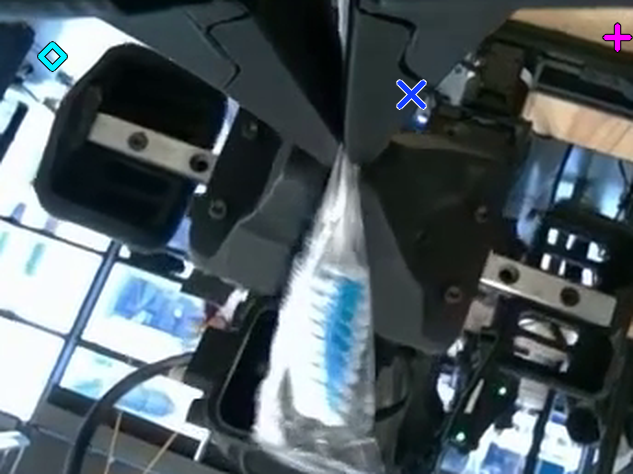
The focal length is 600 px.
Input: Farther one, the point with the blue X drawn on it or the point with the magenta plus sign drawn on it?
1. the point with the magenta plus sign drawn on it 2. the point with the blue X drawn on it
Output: 1.
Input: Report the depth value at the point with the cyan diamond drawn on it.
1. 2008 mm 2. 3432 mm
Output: 2.
